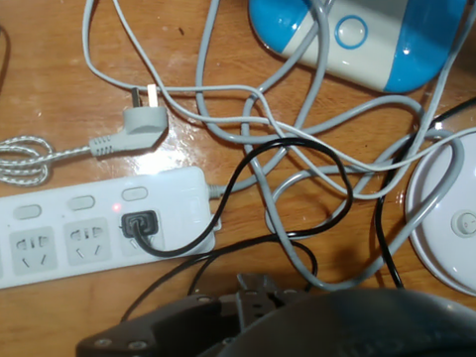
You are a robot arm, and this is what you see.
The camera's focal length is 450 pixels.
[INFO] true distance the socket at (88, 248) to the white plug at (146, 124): 10.7 cm
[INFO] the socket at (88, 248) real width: 3.4 cm
